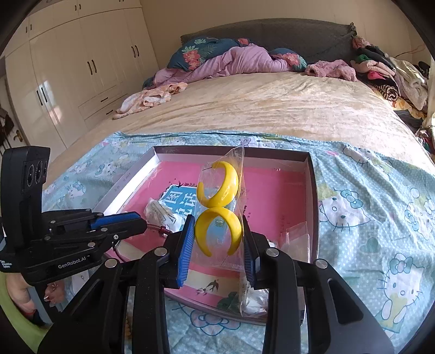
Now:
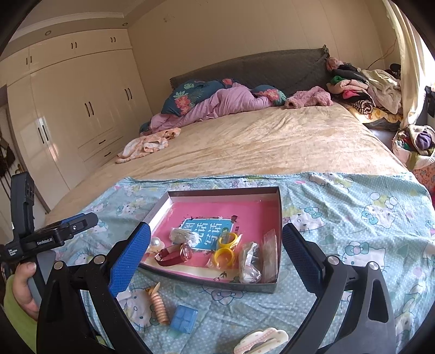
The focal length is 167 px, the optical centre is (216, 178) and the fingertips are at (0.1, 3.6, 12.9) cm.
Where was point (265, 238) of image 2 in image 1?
[288, 234]
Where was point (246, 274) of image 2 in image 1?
[252, 299]
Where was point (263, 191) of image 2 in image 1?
[284, 155]
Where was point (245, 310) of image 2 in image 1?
[239, 347]
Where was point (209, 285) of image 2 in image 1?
[188, 303]
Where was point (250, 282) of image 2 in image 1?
[256, 314]
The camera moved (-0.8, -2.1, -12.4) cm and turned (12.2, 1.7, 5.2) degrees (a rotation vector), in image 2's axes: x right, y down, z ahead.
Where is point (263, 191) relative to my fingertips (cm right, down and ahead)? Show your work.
Match in image 1: (284, 155)
Lens distortion: too large to triangulate
Depth by eye ≈ 37.4 cm
Right of the camera ≈ 10.9 cm
Down from the camera ≈ 2.8 cm
From the fingertips = (right, down, depth) - fingertips = (10.9, 2.8, 37.4) - (0.1, 3.6, 12.9) = (10.8, -0.8, 24.5) cm
Is that point where the fingertips would close? no
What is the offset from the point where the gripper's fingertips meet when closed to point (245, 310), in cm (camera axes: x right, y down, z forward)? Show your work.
Match in image 1: (239, 347)
Lens distortion: too large to triangulate
Depth by eye ≈ 18.2 cm
Right of the camera ≈ 4.2 cm
Down from the camera ≈ 18.9 cm
From the fingertips = (right, down, depth) - fingertips = (4.2, 18.9, 18.2) - (0.1, 3.6, 12.9) = (4.1, 15.3, 5.3) cm
Is that point where the fingertips would close? no
